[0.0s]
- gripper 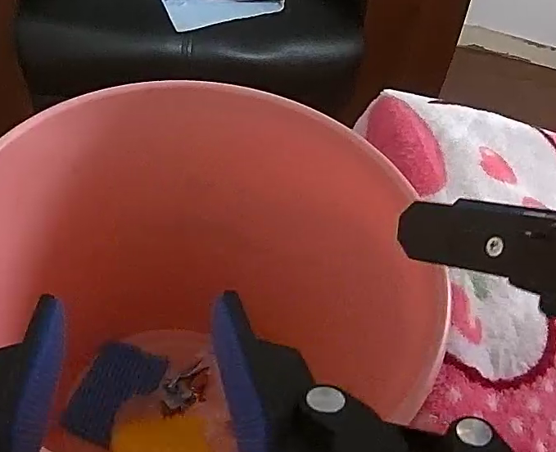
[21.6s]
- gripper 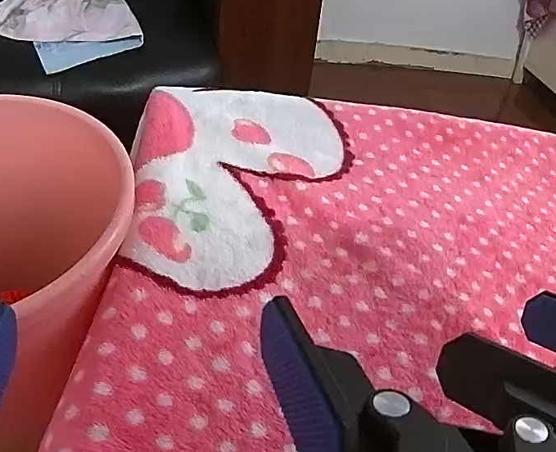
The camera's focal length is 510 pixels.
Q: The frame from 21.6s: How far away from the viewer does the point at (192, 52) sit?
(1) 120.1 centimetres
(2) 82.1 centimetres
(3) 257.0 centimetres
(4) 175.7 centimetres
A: (2)
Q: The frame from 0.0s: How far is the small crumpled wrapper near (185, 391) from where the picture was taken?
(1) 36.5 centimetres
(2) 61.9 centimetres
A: (1)
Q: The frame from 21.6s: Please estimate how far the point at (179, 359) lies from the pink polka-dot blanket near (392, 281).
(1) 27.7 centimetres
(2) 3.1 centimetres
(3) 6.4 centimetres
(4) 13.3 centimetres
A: (4)
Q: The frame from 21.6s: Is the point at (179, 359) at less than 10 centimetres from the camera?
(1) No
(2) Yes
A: (1)
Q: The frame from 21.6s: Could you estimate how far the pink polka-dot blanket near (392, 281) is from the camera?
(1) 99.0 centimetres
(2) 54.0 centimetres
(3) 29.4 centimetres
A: (3)
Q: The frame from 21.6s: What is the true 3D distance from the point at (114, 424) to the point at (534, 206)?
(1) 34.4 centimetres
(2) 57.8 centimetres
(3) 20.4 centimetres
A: (1)
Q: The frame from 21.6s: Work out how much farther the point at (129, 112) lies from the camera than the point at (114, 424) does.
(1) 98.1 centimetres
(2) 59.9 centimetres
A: (2)
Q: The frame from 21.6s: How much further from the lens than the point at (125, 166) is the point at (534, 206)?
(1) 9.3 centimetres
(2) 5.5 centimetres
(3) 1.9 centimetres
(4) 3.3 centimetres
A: (1)
